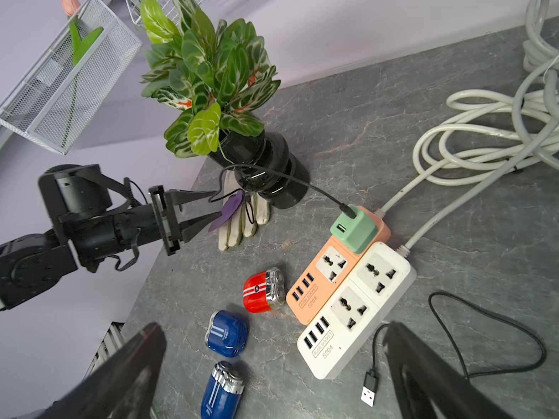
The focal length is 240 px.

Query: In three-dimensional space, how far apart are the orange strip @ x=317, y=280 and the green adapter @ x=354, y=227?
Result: 9.1 cm
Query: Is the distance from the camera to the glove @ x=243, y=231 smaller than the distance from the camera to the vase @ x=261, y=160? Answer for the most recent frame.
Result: nope
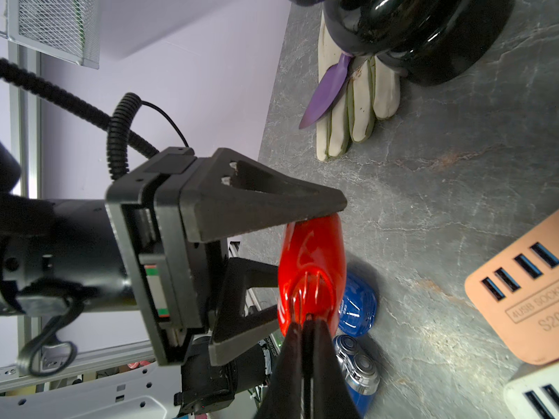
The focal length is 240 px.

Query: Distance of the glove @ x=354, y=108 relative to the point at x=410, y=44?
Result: 11.3 cm
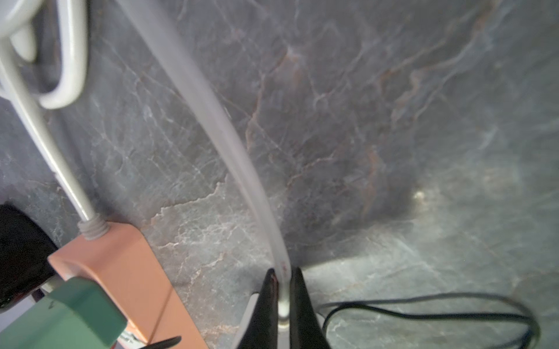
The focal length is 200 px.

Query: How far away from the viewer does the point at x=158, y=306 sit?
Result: 14.5 cm
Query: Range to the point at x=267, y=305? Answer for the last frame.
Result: 7.7 cm
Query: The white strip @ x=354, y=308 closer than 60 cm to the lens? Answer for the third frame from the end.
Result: yep
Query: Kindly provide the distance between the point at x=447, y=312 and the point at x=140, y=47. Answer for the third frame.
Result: 16.0 cm
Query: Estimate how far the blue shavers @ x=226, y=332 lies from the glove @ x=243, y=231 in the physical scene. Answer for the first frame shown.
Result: 17.1 cm
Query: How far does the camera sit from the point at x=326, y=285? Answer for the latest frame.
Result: 10.1 cm
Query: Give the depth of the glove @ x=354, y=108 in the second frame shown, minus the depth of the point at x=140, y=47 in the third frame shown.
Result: 19.6 cm
